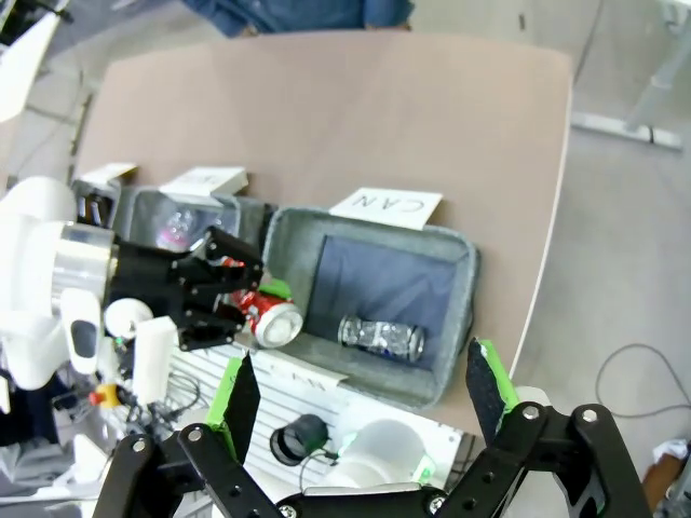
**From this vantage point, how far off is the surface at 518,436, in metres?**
0.086 metres or so.

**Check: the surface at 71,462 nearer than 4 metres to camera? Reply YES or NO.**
YES.

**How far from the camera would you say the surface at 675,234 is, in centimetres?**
That's 104.7 centimetres.

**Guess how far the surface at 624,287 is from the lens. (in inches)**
I'd estimate 44.3 inches.

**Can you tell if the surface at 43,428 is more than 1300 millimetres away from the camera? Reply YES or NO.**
YES.

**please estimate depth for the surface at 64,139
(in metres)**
I'd say 2.268 metres.

